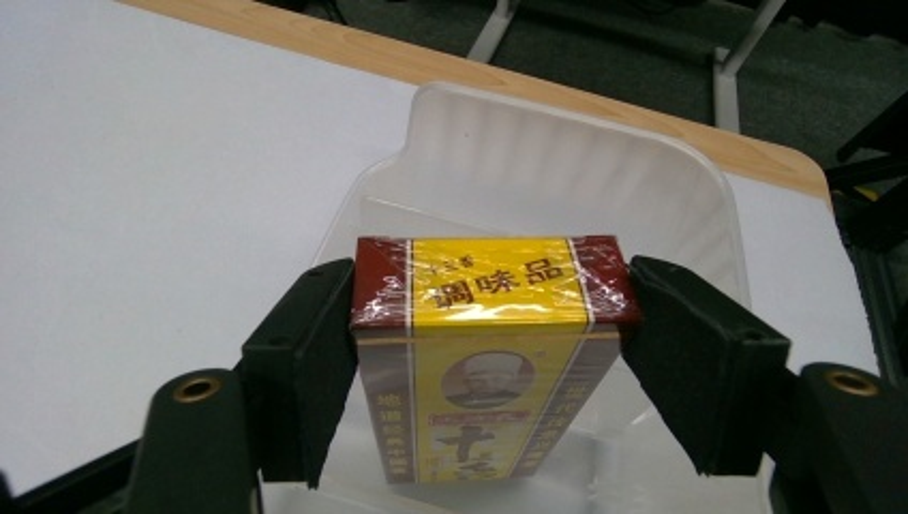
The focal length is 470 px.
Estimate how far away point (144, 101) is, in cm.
28.9
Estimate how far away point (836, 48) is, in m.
1.763
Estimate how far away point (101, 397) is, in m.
0.195
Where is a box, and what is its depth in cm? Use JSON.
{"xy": [493, 318], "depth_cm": 8.5}
